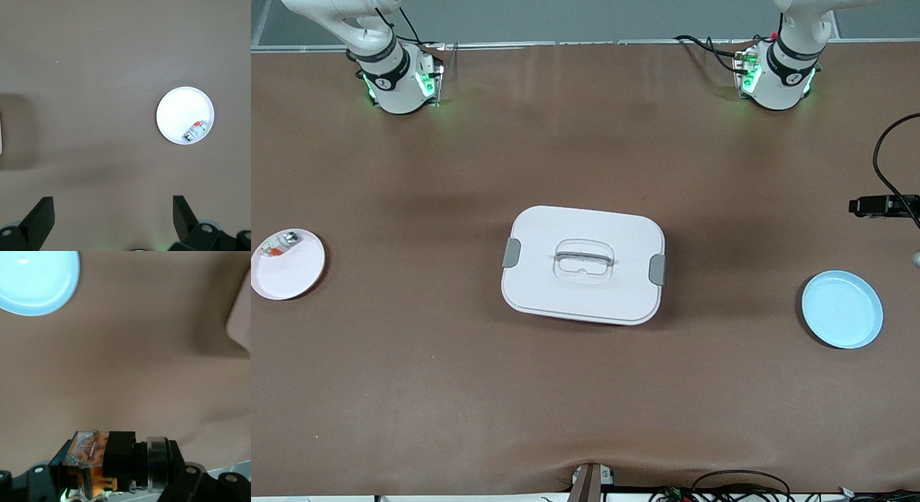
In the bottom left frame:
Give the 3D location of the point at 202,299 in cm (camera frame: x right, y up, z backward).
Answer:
(18.0, 17.9, -46.5)

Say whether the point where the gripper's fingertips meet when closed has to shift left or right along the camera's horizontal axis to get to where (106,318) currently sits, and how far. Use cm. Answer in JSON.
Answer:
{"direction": "left", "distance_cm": 3.8}

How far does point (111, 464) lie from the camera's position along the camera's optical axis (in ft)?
0.39

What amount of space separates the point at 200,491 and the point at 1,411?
531 millimetres

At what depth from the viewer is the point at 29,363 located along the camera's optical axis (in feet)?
1.50

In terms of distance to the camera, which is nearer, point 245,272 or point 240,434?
point 245,272

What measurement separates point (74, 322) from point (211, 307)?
32.3 centimetres

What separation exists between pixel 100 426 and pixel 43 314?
348 mm

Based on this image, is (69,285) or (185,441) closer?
(69,285)

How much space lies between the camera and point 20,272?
363mm

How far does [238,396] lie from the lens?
26.53 inches

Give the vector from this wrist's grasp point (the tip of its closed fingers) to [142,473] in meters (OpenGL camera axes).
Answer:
(0.013, 0.007, 0.046)

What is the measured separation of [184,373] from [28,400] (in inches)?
16.31

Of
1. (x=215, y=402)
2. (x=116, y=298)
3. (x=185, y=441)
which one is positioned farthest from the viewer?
(x=185, y=441)

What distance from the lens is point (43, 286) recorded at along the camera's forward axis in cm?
38.2

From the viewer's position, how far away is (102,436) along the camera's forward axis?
5.54 inches

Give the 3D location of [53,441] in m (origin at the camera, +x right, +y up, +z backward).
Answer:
(-0.209, -0.190, -0.595)

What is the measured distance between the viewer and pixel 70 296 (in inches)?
15.83

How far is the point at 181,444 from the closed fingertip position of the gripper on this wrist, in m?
0.65

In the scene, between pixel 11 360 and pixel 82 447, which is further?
pixel 11 360

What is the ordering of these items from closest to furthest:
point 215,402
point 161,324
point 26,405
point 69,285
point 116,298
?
point 69,285 < point 116,298 < point 161,324 < point 26,405 < point 215,402

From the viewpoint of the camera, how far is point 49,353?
455 mm

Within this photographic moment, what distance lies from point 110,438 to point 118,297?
35.4cm

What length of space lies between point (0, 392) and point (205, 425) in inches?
25.22

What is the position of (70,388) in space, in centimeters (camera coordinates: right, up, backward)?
(-13.7, -3.1, -51.5)

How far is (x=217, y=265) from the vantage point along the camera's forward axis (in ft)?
1.42

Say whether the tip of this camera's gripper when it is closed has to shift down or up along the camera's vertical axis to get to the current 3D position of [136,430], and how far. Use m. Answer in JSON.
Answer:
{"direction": "down", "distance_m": 0.108}
